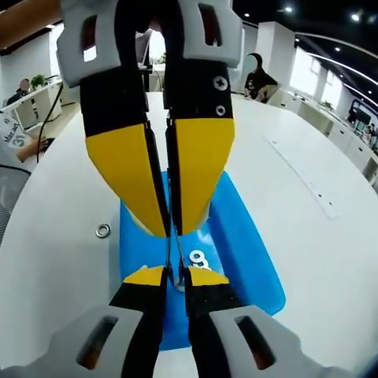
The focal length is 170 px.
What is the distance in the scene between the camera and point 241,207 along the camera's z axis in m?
0.163

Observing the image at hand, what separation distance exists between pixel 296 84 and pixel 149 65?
4598 millimetres

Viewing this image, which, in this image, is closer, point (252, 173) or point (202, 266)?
point (202, 266)

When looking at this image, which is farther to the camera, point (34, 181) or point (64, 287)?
point (34, 181)

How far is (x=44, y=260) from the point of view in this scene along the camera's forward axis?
12.9 centimetres

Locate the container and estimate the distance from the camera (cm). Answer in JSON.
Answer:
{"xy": [246, 259], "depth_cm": 14.7}

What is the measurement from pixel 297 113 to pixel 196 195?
3.274 m

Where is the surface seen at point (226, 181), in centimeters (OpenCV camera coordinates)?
(4.4, -1.0, 18.9)

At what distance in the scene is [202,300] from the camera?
6.6 cm

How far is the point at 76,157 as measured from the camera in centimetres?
27.5

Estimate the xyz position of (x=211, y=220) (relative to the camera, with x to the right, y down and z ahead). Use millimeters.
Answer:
(28, 40, 206)

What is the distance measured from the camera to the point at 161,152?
306 mm

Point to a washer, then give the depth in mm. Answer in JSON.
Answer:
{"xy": [198, 258], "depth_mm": 169}

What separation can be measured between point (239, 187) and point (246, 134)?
23.2 cm

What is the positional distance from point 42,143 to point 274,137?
104.4 centimetres

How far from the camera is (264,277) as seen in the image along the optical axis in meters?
0.119

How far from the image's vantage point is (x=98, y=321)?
1.64 inches

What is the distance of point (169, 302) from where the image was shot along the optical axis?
0.130 meters

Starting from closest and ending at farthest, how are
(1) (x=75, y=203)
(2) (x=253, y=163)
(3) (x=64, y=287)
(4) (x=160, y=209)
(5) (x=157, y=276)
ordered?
(4) (x=160, y=209)
(5) (x=157, y=276)
(3) (x=64, y=287)
(1) (x=75, y=203)
(2) (x=253, y=163)
